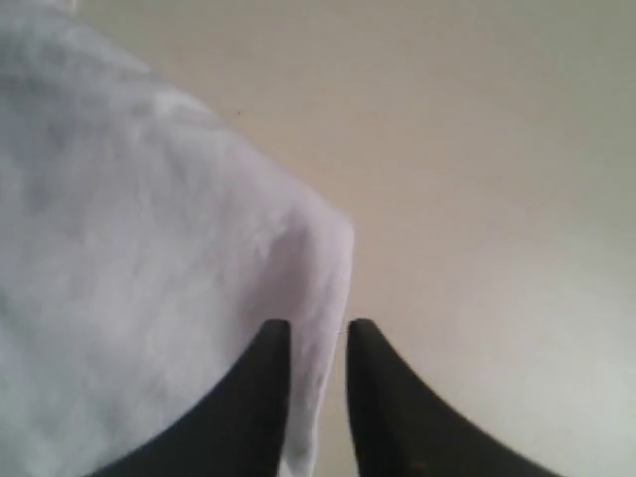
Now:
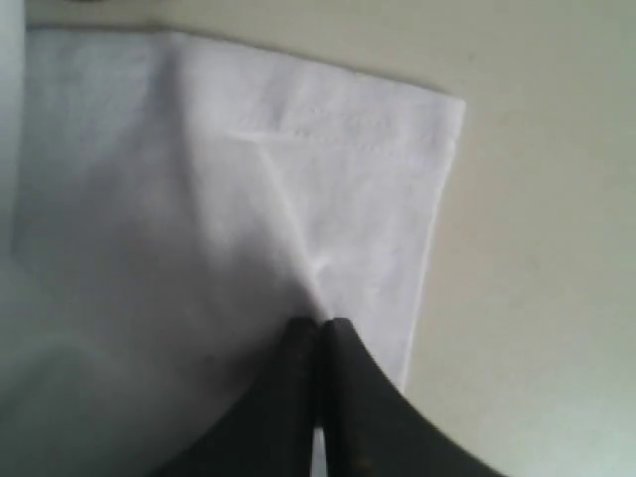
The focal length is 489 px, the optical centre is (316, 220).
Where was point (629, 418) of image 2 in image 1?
[297, 84]
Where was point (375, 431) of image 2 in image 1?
on the gripper
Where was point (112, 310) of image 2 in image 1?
out of view
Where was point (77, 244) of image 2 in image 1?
out of view
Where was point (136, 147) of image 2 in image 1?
out of view
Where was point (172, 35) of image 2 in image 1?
out of view
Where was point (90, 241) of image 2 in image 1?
out of view
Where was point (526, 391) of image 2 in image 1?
[208, 66]
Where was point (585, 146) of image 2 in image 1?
out of view
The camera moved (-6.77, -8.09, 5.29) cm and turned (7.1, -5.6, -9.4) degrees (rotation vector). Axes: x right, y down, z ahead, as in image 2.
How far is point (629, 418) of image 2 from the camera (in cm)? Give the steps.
Match in image 1: (297, 84)
Lens distortion: small
Without the rotation = (297, 84) rotated by (-7.1, 5.6, 9.4) degrees = (362, 150)
Parallax in y = 150 − 418 = -268 px
Pixels from centre = 150 − 220 = -70 px
Depth = (focal length × move down − pixels from centre × move ahead) / parallax = (489 × (-8.09) − (-70) × 5.29) / (-268) = (-3956.01 − (-370.3)) / (-268) = -3585.71 / (-268) = 13.4 cm
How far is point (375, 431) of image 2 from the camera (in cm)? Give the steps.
Match in image 1: it moves with the camera, so can't triangulate
Estimated depth ≈ 7.2 cm
